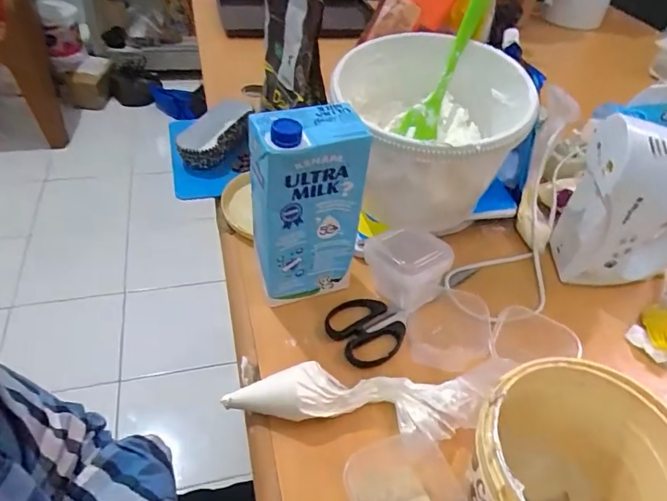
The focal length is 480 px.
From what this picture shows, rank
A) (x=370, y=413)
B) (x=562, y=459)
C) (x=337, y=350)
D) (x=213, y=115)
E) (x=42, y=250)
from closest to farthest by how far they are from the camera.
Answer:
(x=562, y=459)
(x=370, y=413)
(x=337, y=350)
(x=213, y=115)
(x=42, y=250)

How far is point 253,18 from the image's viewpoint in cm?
106.9

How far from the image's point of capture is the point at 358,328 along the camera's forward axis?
1.603 ft

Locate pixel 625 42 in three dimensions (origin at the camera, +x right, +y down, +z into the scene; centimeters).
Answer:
(68.7, -48.9, 111.7)

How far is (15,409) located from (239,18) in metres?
1.048

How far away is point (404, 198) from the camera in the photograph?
526 millimetres

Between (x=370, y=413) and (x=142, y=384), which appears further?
(x=142, y=384)

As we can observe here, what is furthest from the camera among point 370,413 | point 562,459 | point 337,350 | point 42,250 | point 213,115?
point 42,250

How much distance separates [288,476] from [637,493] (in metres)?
0.260

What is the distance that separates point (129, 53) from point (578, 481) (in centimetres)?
238.5

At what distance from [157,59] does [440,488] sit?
231.1 cm

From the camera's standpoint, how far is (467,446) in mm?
409

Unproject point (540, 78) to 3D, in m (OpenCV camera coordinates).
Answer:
(0.216, -0.179, 0.494)

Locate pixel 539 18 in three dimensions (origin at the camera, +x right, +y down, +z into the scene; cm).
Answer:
(57.1, -64.3, 131.6)

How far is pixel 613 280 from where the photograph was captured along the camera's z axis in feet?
1.841

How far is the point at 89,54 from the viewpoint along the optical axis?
7.061 feet

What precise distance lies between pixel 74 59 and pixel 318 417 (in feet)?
7.314

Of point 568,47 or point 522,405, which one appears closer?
point 522,405

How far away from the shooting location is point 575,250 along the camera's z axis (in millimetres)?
543

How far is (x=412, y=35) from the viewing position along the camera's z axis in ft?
1.848

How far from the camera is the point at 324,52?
1.025 metres

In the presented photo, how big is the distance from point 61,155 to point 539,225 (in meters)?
1.921
